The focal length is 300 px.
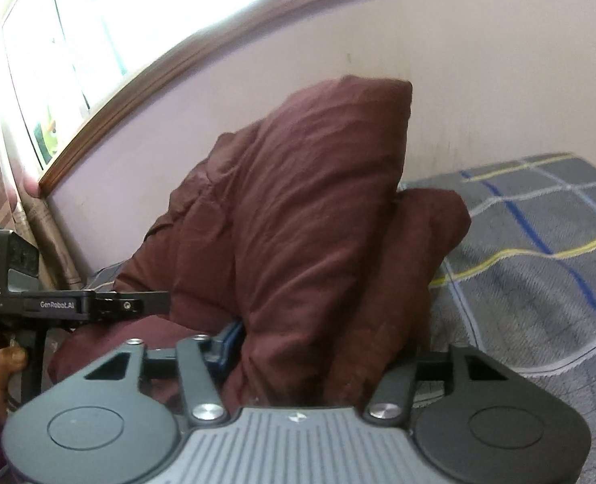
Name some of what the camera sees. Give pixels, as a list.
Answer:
- bright window (59, 64)

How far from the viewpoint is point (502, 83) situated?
391 mm

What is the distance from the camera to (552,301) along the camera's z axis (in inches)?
6.14

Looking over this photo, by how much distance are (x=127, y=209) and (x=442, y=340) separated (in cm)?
75.6

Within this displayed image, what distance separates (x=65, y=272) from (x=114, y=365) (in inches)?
36.90

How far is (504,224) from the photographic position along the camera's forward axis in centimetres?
26.1

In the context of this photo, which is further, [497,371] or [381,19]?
[381,19]

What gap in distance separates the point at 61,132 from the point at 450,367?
4.160 feet

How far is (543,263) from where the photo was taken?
7.50 inches

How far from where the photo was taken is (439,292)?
228 millimetres

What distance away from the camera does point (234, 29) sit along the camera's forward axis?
1.467 feet

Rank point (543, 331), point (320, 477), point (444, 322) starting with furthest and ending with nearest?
point (444, 322) → point (543, 331) → point (320, 477)

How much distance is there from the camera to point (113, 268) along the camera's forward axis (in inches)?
30.23

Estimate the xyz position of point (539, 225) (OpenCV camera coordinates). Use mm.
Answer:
(246, -20, 233)

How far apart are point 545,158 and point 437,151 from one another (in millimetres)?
205

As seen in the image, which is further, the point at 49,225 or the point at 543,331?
the point at 49,225

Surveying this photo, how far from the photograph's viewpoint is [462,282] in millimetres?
224

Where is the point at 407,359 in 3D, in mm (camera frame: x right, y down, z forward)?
(32, 34, 79)
